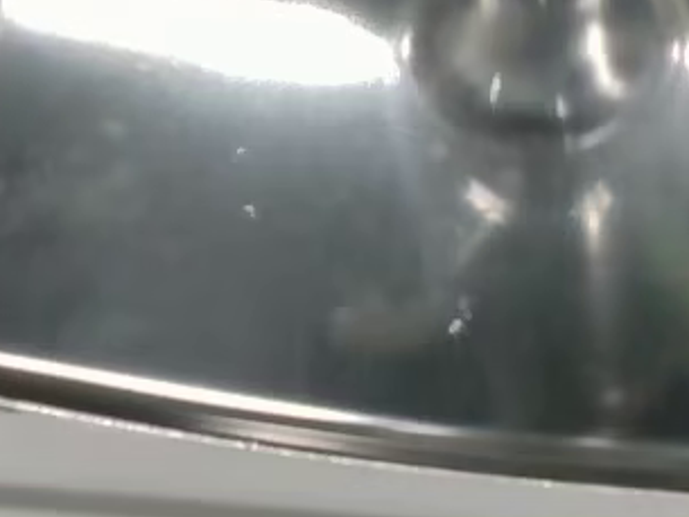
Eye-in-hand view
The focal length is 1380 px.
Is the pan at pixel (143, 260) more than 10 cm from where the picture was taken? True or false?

True

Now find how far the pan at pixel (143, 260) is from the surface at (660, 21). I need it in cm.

Approximately 7.6 cm

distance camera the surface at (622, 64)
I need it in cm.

Approximately 18.2 cm

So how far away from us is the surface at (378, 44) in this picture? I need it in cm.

Approximately 19.1 cm

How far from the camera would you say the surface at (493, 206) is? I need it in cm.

Approximately 17.5 cm

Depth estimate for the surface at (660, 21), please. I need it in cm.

Approximately 18.4 cm

